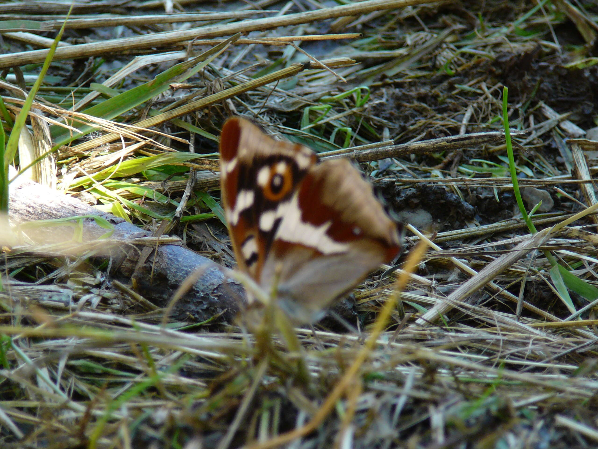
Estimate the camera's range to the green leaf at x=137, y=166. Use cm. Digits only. 13.9
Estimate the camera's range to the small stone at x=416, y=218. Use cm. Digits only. 14.1
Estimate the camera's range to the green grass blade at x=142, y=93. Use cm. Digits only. 14.3
